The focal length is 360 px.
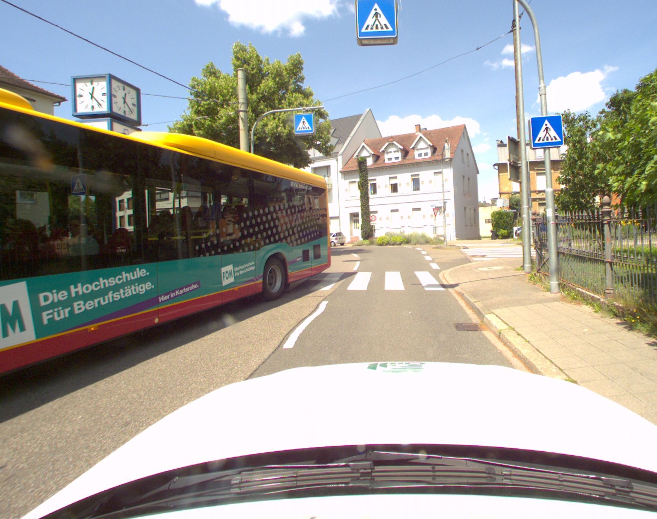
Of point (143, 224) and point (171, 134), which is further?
point (143, 224)

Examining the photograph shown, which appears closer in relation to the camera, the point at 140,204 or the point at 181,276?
the point at 181,276

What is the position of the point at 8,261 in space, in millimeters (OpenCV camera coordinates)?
(-3568, -11, 4825)

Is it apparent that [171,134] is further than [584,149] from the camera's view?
No

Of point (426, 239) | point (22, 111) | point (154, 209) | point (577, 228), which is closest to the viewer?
point (22, 111)

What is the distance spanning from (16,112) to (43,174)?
713mm

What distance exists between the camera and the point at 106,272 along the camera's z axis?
15.9ft

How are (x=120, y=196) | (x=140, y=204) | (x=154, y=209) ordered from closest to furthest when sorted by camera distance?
(x=140, y=204) → (x=120, y=196) → (x=154, y=209)

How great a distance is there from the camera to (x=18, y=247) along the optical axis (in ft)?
16.0

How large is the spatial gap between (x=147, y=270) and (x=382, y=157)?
1481 inches

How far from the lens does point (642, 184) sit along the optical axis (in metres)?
3.56

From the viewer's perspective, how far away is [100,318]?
4.77 meters

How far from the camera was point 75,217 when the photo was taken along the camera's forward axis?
17.3ft

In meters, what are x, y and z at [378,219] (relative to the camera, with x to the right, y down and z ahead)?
(5.90, -4.43, 39.57)

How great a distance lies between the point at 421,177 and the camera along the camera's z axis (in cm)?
3611

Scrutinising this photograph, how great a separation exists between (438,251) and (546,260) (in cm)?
1200

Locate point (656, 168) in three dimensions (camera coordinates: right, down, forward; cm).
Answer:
(364, -98, 331)

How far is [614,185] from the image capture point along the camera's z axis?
219 inches

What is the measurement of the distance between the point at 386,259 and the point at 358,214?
25.4 m

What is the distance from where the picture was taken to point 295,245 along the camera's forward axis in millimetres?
9080

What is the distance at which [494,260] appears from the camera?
1403 cm

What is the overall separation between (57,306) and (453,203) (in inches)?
1357

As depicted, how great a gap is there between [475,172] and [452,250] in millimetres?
27813
